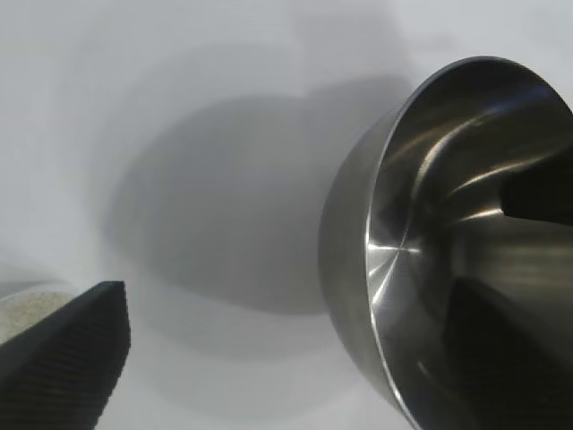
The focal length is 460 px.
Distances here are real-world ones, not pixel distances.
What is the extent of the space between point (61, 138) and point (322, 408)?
271 millimetres

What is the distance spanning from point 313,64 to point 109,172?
180 mm

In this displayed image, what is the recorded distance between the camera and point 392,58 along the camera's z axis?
1.329 ft

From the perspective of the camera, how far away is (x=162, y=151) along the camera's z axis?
0.323m

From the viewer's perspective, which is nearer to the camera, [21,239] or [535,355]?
[535,355]

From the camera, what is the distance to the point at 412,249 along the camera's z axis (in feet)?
1.138

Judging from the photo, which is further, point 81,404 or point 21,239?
point 21,239

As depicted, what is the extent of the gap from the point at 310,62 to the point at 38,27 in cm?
19.3

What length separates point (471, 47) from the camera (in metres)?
0.441

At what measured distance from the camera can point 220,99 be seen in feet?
1.124

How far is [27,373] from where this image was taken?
0.260ft

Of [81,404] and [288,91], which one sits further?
[288,91]

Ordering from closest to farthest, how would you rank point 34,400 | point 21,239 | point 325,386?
1. point 34,400
2. point 21,239
3. point 325,386

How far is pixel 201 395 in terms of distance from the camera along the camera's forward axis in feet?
1.064

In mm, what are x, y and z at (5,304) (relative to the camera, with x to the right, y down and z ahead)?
(-165, 58, 268)

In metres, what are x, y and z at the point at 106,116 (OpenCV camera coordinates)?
(-0.124, -0.058, 0.310)

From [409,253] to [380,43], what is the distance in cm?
18.6

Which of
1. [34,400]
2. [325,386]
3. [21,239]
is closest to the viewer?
[34,400]

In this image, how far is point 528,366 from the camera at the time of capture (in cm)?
8.7

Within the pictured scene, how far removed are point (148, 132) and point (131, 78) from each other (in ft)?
0.125

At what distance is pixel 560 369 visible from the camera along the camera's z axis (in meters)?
0.078

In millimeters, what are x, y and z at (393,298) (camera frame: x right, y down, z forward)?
(74, 70, 338)

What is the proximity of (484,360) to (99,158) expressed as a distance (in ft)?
0.893
